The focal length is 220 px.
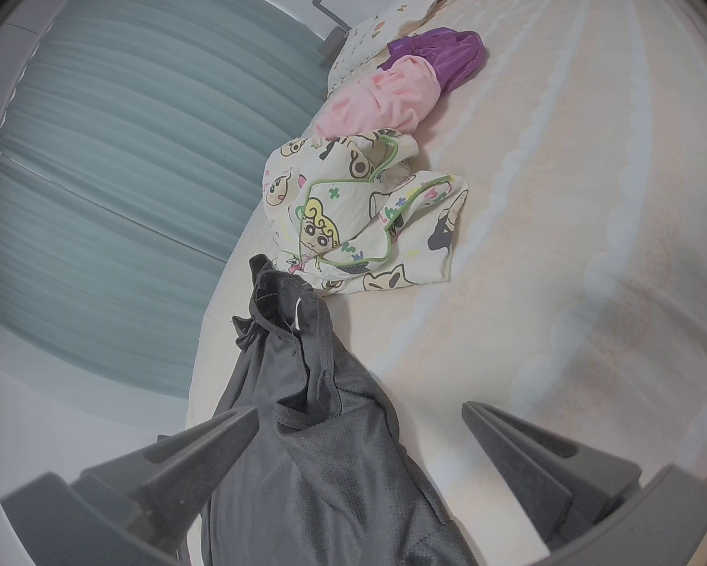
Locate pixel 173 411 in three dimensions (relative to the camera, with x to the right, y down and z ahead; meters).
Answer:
(-1.798, 1.251, 1.636)

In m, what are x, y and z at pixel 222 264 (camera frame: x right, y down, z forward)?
(-0.967, -0.144, 1.518)

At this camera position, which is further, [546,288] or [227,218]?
[227,218]

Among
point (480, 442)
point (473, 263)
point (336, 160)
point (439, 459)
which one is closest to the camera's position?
point (480, 442)

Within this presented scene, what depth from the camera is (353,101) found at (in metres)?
0.172

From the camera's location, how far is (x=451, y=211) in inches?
5.47

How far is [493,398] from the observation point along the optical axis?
85mm

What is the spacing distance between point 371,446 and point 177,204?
172.2 cm

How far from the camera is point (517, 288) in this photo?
3.79 inches

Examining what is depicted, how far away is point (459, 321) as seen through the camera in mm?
114

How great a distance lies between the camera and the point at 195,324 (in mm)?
1630

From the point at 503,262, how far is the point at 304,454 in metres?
0.158

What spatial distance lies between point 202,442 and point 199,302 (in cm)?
192.1

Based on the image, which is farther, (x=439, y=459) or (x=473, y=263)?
(x=473, y=263)

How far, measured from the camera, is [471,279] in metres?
0.118

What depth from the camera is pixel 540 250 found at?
0.093 meters

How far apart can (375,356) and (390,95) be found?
0.725ft

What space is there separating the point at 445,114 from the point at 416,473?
30.0 centimetres

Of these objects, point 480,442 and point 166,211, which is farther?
point 166,211

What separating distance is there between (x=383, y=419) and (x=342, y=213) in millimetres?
136

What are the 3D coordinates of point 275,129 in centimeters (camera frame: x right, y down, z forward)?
(-51.0, -101.7, 127.6)

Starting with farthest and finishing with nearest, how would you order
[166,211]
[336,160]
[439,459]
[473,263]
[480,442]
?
[166,211] → [336,160] → [473,263] → [439,459] → [480,442]

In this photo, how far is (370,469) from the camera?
0.098 m
